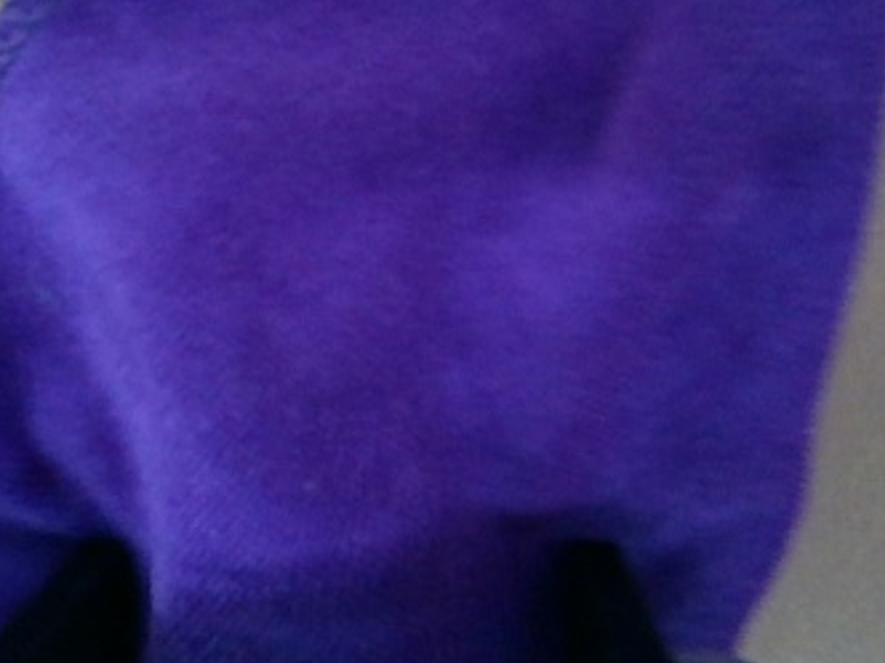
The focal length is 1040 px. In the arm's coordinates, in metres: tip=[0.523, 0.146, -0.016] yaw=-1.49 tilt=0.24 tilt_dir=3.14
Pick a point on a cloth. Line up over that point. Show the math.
Cloth: pixel (475, 89)
Spot straight below the gripper: (357, 576)
Error right in the image ≈ 0.018 m
Error up in the image ≈ 0.084 m
Image right, in the arm's axes = (cos(yaw), sin(yaw)) = (cos(-1.49), sin(-1.49)) = (0.081, -0.997)
Image up, in the arm's axes = (-sin(yaw), cos(yaw)) = (0.997, 0.081)
Move = error right × image right + error up × image up = 0.018 × (0.081, -0.997) + 0.084 × (0.997, 0.081) = (0.085, -0.011) m
Target = tip + move = (0.523, 0.146) + (0.085, -0.011) = (0.608, 0.135) m
Distance to move = √(0.085² + (-0.011)²) = 0.086 m
Lined up to begin with (within 0.02 m)? 0.086 ≥ 0.02, so no
